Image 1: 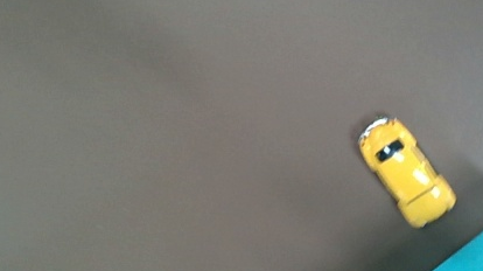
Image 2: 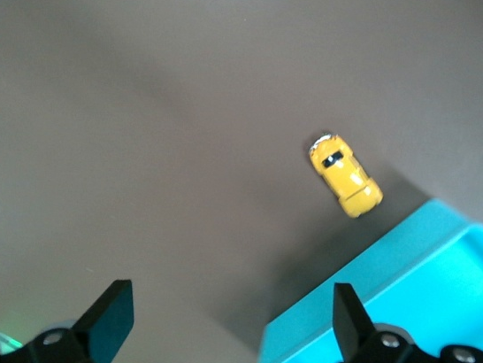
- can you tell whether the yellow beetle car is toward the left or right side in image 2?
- Right.
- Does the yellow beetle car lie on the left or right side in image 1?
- Right.
